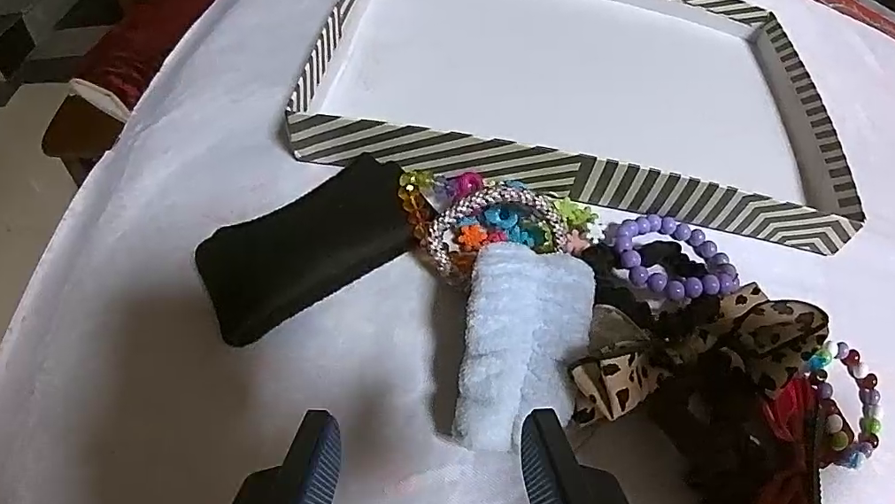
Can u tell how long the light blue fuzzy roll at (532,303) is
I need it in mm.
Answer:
77 millimetres
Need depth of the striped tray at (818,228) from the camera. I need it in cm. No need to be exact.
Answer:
25 centimetres
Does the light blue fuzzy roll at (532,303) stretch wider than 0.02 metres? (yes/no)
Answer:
yes
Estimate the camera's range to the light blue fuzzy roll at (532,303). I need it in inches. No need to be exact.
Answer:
8 inches
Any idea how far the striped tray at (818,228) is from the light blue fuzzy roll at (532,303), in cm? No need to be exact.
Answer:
19 centimetres
